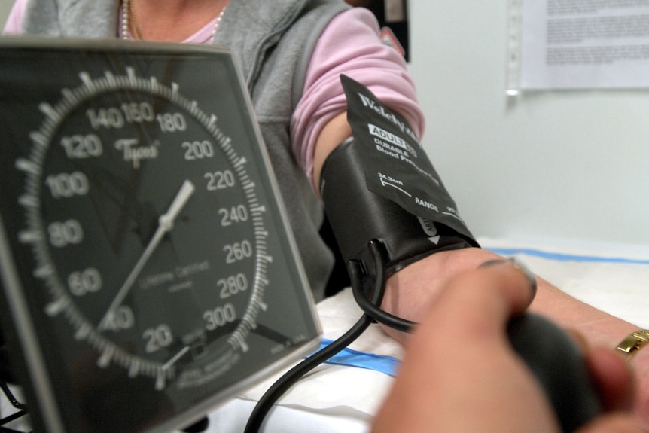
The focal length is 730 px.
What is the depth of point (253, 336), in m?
0.36
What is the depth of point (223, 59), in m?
0.38
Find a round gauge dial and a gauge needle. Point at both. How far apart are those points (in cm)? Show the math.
Round gauge dial: at (145, 229), depth: about 33.4 cm
Gauge needle: at (152, 246), depth: about 33.5 cm
Difference in the image plane: about 0.8 cm
Depth difference = 33.5 - 33.4 = 0.1 cm
Straight-line distance = sqrt(difference in the image plane^2 + depth difference^2) = sqrt(0.8^2 + 0.1^2) = 0.8 cm
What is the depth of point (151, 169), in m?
0.34
